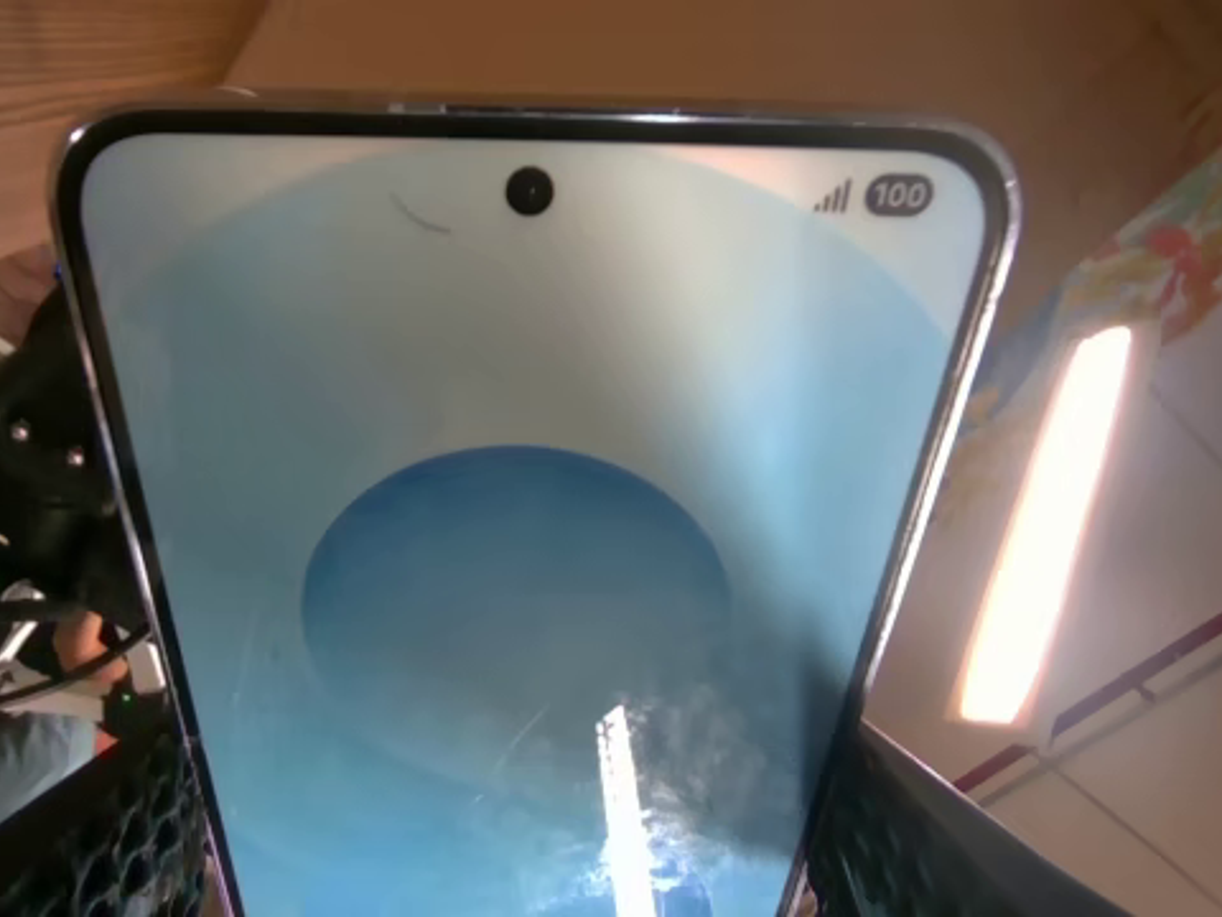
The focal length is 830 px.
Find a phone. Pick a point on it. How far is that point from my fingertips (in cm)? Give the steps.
Where the fingertips would meet: pixel (502, 752), depth ≈ 9.5 cm
Phone: pixel (528, 357), depth ≈ 6.6 cm
Forward = object depth − fingertip depth = 6.6 − 9.5 = -2.9 cm
Right of the fingertips ≈ 0.2 cm
Down from the fingertips ≈ -4.2 cm
Distance = √(forward² + right² + down²) = √((-2.9)² + 0.2² + (-4.2)²) = 5.1 cm
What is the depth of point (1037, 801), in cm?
256.6
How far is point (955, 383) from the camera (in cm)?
6.6
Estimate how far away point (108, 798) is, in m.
0.070
